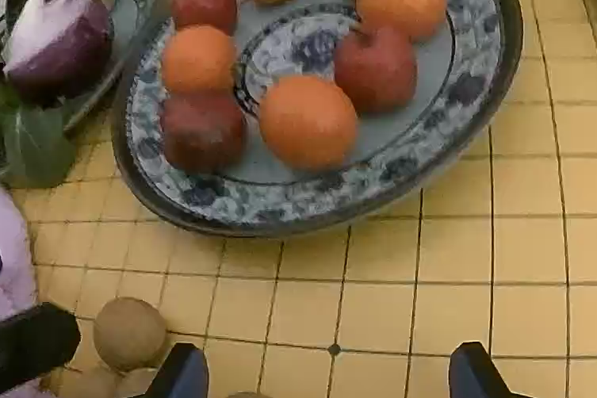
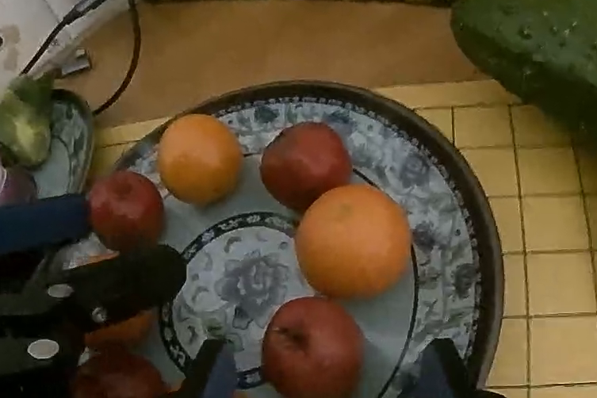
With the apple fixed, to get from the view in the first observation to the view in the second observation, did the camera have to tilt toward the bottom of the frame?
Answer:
no
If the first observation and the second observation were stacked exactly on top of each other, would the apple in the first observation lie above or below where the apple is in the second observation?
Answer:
above
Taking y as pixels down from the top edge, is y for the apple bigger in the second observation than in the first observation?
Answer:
yes
